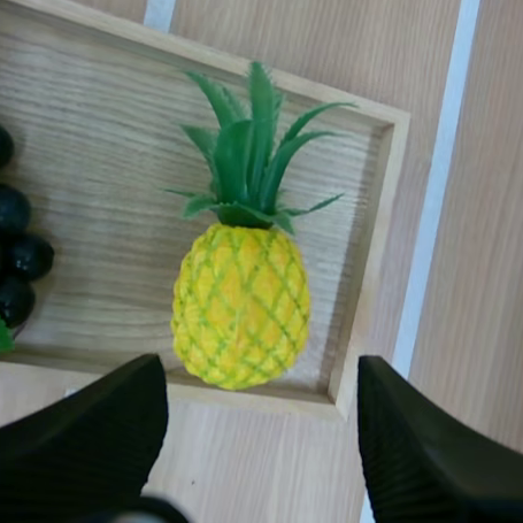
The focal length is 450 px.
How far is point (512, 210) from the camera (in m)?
0.27
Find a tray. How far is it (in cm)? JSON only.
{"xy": [91, 91], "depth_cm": 20.1}
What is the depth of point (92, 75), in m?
0.20
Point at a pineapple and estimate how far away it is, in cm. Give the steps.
Location: (241, 292)
Endpoints: (226, 387), (271, 80)
Apparent span = sqrt((271 - 226)**2 + (387 - 80)**2) = 310 px
Real span ~ 11.7 cm
Distance from the camera = focal length * real span / apparent span = 450 * 11.7 / 310 = 17.0 cm
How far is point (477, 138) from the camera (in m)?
0.26
